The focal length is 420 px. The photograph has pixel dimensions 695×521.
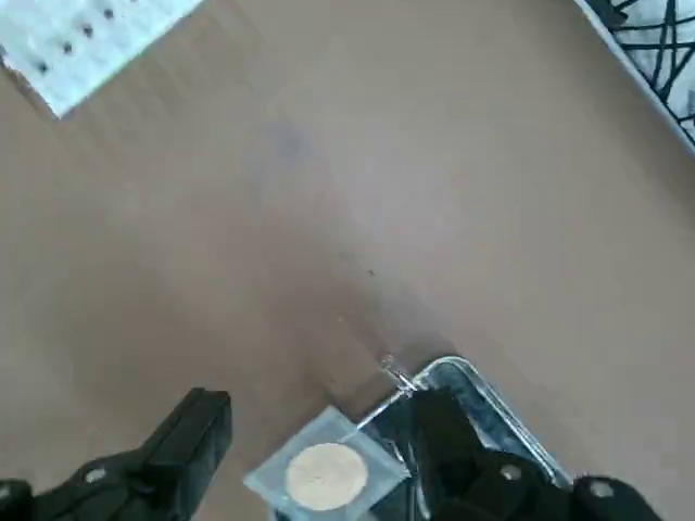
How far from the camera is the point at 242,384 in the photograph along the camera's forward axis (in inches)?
17.55

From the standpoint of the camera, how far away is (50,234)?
44.4cm

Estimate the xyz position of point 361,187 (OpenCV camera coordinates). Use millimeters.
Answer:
(10, -79, 426)

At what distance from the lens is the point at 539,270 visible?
42.3 cm

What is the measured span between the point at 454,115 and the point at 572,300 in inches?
8.71

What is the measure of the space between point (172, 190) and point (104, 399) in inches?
9.47

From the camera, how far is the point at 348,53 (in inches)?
16.44

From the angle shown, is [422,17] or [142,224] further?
[142,224]

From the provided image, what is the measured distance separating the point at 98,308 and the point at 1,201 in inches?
6.04

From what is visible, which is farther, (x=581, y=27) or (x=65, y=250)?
(x=65, y=250)

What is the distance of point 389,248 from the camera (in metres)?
0.43

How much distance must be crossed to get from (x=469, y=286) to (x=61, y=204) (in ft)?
1.43

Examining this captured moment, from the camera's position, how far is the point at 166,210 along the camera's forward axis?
0.44 metres

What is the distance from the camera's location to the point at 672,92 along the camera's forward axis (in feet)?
1.30

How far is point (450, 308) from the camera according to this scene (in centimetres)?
43.0

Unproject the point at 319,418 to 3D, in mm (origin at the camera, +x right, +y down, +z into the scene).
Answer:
(-30, 150, 408)

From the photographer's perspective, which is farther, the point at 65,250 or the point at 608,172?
the point at 65,250

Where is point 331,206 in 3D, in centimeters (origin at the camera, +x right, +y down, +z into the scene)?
(-1.9, -5.9, 42.9)

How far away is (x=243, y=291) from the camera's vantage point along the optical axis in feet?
1.44

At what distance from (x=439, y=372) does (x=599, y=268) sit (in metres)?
0.19

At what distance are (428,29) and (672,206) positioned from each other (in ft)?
0.98
